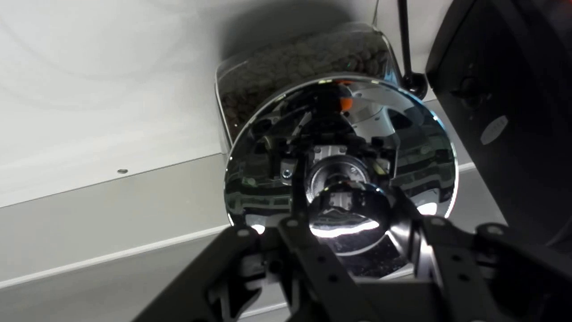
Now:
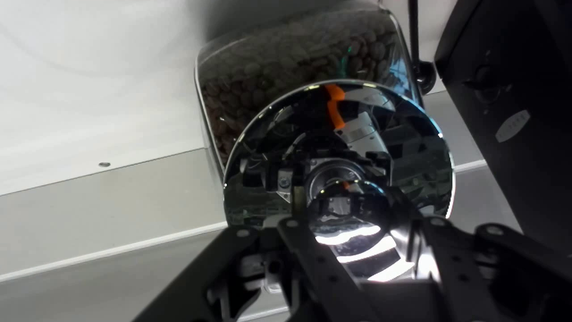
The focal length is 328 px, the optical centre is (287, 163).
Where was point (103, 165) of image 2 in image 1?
[121, 171]
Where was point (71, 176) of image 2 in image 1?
[91, 183]
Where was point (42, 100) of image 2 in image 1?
[73, 112]
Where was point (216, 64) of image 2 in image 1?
[234, 80]
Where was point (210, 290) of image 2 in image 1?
on the gripper
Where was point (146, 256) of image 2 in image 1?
[162, 256]
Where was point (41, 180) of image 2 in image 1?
[64, 186]
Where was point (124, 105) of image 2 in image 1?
[145, 116]
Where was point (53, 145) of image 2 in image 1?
[79, 153]
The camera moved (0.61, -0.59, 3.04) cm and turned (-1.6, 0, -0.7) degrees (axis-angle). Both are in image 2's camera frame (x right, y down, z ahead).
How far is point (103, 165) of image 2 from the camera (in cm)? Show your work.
In image 1: (121, 171)
Lens distortion: small
With the camera's turn undone = (121, 171) rotated by (1.6, 0, 0.7) degrees = (121, 160)
Shift in x = 121 - 103 = 18 px
Pixels from centre = 121 - 287 = -166 px
Depth = (focal length × move right - pixels from centre × move ahead) / shift = (328 × 0.61 - (-166) × 3.04) / 18 = (200.08 - (-504.64)) / 18 = 704.72 / 18 = 39.2 cm
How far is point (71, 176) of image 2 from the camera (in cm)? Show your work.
In image 1: (91, 183)
Lens distortion: small
With the camera's turn undone = (91, 183) rotated by (1.6, 0, 0.7) degrees = (91, 171)
Shift in x = 91 - 71 = 20 px
Pixels from centre = 91 - 287 = -196 px
Depth = (focal length × move right - pixels from centre × move ahead) / shift = (328 × 0.61 - (-196) × 3.04) / 20 = (200.08 - (-595.84)) / 20 = 795.92 / 20 = 39.8 cm
